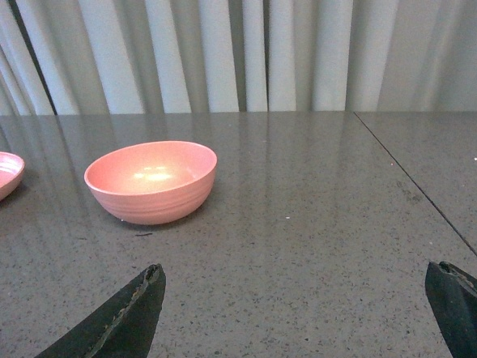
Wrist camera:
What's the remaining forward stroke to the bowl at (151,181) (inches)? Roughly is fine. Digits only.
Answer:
11
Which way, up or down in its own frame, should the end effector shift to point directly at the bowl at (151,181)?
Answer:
down
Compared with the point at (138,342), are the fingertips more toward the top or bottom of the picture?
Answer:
top
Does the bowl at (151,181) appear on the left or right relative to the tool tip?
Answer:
left
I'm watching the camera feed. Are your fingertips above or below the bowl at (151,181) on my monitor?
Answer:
below
